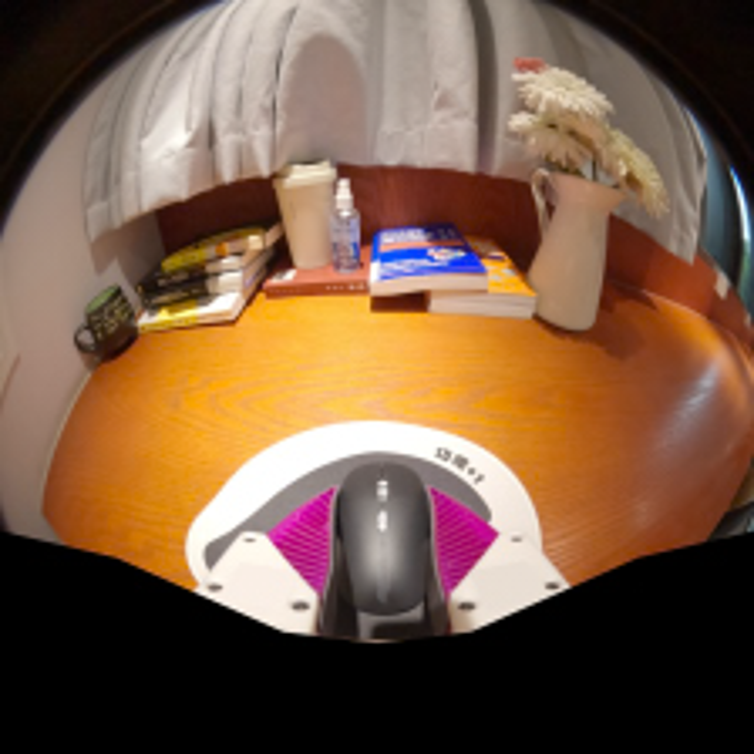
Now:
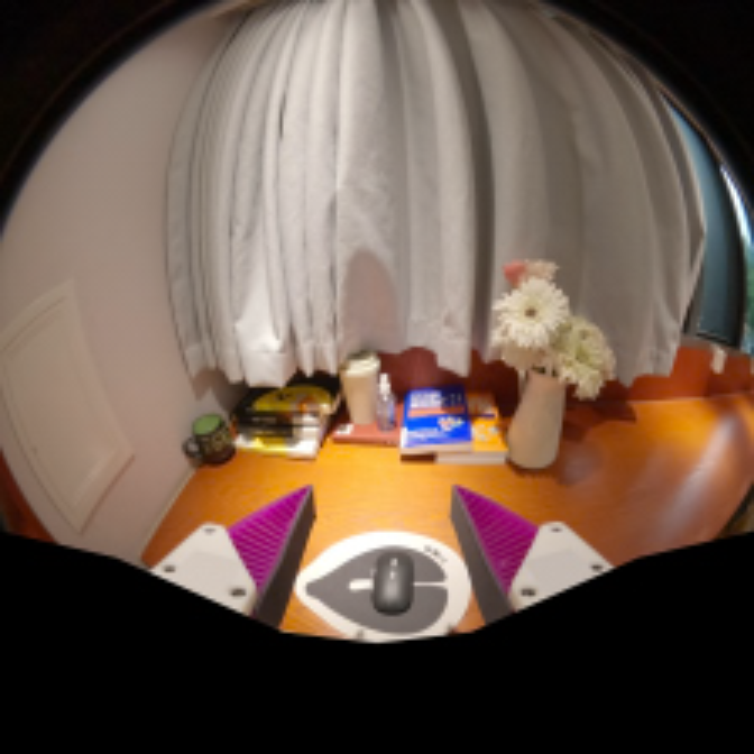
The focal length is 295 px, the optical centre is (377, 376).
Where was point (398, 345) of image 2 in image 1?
[365, 157]
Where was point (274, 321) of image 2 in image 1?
[188, 114]
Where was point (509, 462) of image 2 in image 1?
[539, 318]
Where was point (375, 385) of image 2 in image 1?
[329, 198]
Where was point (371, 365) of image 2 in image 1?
[324, 170]
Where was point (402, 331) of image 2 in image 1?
[370, 138]
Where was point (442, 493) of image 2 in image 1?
[448, 355]
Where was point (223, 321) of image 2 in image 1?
[128, 142]
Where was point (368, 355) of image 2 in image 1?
[320, 161]
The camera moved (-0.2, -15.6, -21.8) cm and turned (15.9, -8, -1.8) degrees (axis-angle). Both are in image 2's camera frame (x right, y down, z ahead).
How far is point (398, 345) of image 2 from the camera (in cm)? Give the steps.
In image 1: (365, 157)
Lens distortion: too large to triangulate
Depth by eye ≈ 64.8 cm
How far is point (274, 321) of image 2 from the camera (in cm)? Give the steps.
In image 1: (188, 114)
Lens distortion: too large to triangulate
Depth by eye ≈ 49.4 cm
